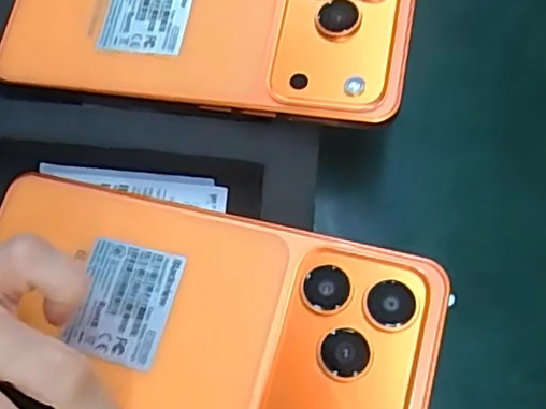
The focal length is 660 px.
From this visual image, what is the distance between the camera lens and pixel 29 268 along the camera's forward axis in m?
0.187

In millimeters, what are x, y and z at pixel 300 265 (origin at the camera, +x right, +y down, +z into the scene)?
(9, 20, 222)

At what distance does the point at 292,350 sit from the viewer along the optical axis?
0.213 metres

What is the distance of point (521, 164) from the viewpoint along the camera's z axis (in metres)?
0.287

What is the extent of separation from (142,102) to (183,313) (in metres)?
0.083

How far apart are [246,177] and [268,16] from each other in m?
0.064

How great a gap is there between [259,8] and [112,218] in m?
0.101

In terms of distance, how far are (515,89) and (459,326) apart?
11.2cm

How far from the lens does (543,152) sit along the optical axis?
289 mm

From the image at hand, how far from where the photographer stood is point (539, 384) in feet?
0.841

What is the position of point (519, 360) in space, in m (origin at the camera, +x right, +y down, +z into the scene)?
(0.093, 0.059, 0.259)

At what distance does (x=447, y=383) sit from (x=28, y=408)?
0.150 metres

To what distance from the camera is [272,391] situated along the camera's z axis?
0.690ft

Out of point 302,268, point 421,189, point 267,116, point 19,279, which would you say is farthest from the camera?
point 421,189

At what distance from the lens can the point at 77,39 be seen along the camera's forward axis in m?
0.265

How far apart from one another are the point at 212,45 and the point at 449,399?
16.1cm

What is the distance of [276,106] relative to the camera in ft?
0.798

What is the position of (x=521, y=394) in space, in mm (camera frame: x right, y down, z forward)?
(92, 70, 254)

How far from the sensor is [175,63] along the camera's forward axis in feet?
0.838

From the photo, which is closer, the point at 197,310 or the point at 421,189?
the point at 197,310

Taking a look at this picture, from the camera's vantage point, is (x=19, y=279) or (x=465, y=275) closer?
(x=19, y=279)

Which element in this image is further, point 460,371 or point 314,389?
point 460,371

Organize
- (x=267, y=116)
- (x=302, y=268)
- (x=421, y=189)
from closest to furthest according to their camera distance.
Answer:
(x=302, y=268) < (x=267, y=116) < (x=421, y=189)
